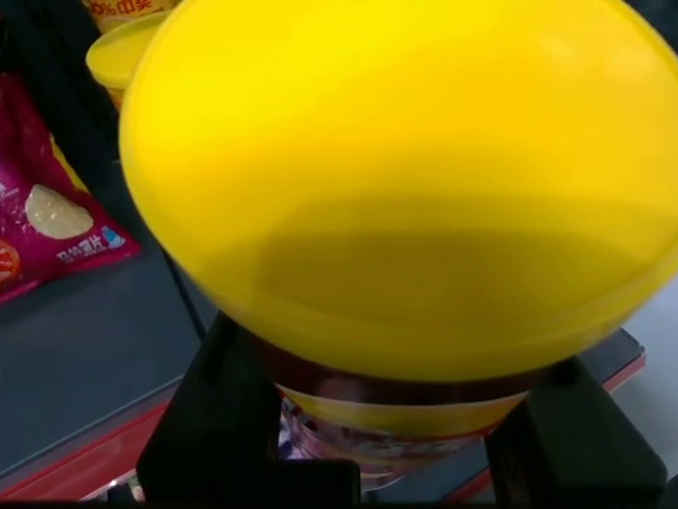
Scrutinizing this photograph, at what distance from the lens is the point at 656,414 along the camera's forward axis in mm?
1154

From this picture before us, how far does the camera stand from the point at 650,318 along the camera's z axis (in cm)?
128.3

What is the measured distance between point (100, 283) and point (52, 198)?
79 mm

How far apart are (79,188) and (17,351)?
15.3cm

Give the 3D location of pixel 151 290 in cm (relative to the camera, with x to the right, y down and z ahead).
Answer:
(-15.5, 3.0, 38.3)

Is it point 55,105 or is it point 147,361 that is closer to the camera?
point 147,361

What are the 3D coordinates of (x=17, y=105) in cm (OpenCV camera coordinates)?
(-27.3, -12.7, 39.1)

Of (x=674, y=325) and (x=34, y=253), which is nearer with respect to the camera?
(x=34, y=253)

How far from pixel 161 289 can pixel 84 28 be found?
0.800ft

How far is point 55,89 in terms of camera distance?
1.400ft

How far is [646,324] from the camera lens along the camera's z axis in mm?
1276

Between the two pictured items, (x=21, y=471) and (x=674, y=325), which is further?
(x=674, y=325)

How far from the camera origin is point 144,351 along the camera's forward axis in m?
0.34

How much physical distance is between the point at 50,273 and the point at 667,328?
1458mm

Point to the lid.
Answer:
(415, 168)

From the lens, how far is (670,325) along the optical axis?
1.27 m

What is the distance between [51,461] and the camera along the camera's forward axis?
296 millimetres

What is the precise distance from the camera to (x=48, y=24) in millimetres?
399
